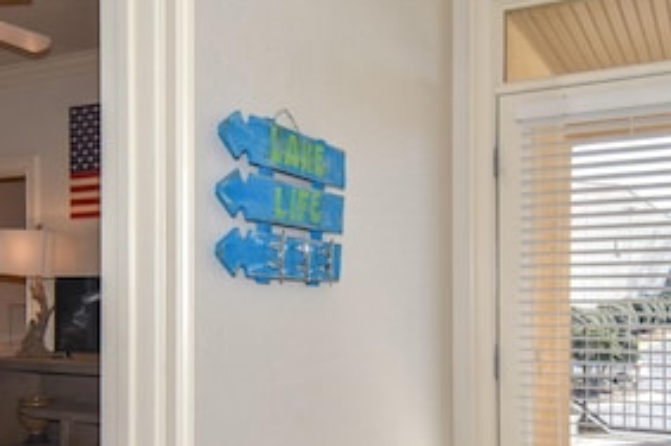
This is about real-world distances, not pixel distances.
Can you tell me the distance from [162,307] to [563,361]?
201 centimetres

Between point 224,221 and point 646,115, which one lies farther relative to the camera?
point 646,115

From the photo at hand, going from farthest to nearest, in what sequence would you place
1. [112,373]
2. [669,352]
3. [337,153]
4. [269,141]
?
[669,352] > [337,153] > [269,141] > [112,373]

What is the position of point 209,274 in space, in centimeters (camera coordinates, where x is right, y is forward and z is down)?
(-27, 167, 11)

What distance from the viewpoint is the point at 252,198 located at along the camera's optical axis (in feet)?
5.88

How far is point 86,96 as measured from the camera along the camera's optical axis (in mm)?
5147

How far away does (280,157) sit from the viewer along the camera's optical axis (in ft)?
6.34

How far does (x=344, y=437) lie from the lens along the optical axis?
7.50 ft

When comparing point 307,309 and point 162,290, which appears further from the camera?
point 307,309

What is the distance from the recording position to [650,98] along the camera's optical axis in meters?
3.03

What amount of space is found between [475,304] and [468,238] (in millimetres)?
264

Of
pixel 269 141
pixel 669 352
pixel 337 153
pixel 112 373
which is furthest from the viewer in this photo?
pixel 669 352

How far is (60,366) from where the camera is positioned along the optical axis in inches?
173

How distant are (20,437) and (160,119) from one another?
3.88 meters

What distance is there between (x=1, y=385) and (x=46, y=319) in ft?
1.65

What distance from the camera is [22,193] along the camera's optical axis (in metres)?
7.15

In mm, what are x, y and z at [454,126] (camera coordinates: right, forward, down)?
(460, 3321, -373)

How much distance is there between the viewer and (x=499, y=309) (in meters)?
3.22

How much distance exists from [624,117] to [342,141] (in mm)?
1255

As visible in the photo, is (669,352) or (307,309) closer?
(307,309)

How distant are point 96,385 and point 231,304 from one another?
3.18 meters

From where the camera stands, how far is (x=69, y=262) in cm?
479

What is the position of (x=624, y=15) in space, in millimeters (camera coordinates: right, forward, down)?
(1068, 3237, -764)
